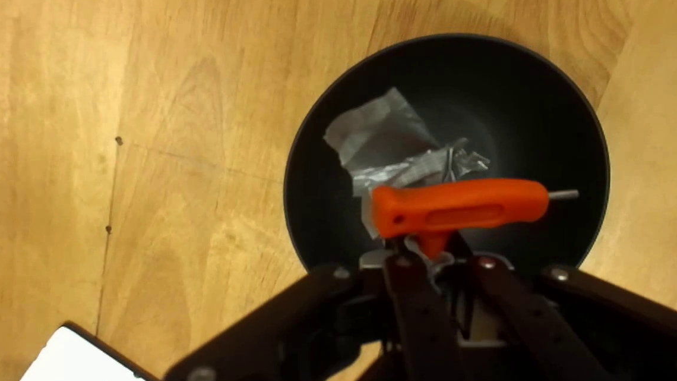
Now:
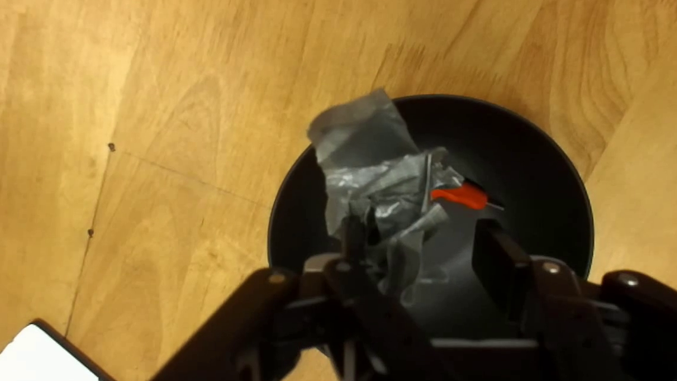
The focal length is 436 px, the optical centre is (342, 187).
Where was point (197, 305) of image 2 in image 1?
[221, 289]
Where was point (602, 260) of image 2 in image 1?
[619, 192]
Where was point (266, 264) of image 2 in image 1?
[286, 241]
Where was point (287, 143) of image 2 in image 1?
[291, 114]
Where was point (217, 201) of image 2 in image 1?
[229, 181]
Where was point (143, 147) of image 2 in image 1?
[149, 136]
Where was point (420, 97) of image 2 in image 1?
[419, 42]
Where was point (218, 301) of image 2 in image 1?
[242, 282]
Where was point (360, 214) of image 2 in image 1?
moved
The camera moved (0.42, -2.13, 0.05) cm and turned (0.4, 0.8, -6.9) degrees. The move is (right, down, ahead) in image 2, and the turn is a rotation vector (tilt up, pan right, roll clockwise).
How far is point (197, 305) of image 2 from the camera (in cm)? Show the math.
In image 1: (221, 289)
Lens distortion: small
Corrected for the turn = (221, 289) rotated by (-0.4, -0.8, 6.9) degrees = (203, 277)
Shift in y = 277 − 305 = -28 px
Pixels from centre = 277 − 187 = 90 px
Depth = (focal length × move down − pixels from centre × move ahead) ÷ shift = (436 × (-2.13) − 90 × 0.05) ÷ (-28) = (-928.68 − 4.5) ÷ (-28) = -933.18 ÷ (-28) = 33.3 cm
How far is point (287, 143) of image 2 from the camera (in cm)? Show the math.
In image 1: (291, 114)
Lens distortion: small
Corrected for the turn = (291, 114) rotated by (-0.4, -0.8, 6.9) degrees = (294, 111)
Shift in y = 111 − 143 = -32 px
Pixels from centre = 111 − 187 = -76 px
Depth = (focal length × move down − pixels from centre × move ahead) ÷ shift = (436 × (-2.13) − (-76) × 0.05) ÷ (-32) = (-928.68 − (-3.8)) ÷ (-32) = -924.88 ÷ (-32) = 28.9 cm
